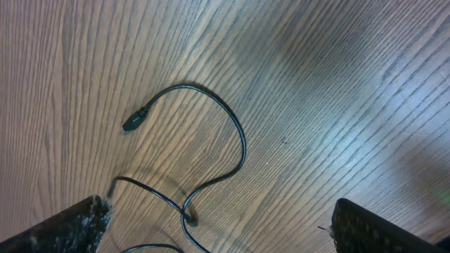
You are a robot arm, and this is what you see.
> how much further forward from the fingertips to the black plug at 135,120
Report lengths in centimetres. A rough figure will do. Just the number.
18
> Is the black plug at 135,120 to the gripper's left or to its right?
left
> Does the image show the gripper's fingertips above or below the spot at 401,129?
below
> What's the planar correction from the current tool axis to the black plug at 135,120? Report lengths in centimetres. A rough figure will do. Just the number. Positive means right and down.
[-11, 4]
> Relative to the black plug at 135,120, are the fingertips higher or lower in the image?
lower
